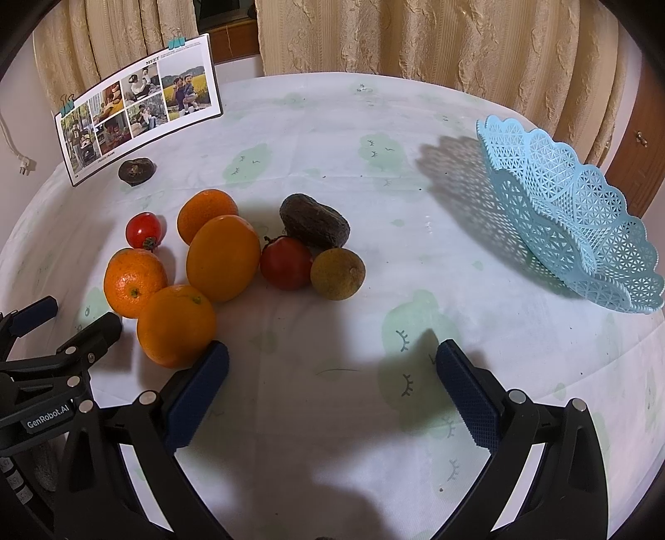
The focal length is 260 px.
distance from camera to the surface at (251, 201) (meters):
0.18
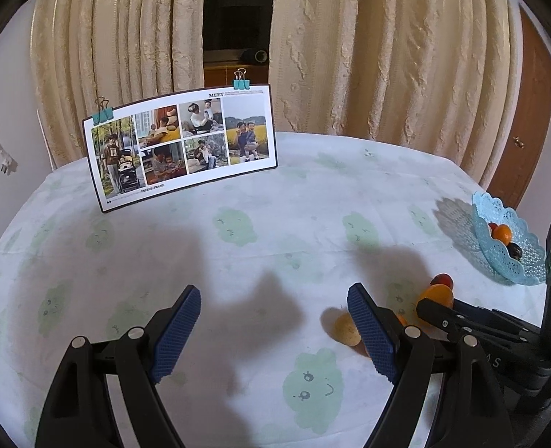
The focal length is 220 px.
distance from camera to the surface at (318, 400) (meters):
0.12
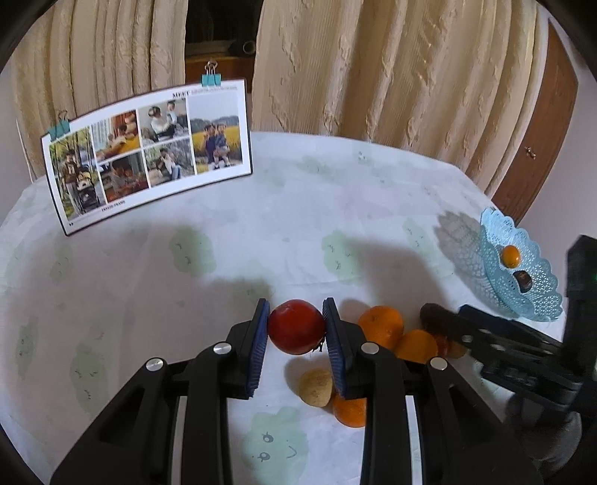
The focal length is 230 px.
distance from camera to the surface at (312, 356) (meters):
0.16
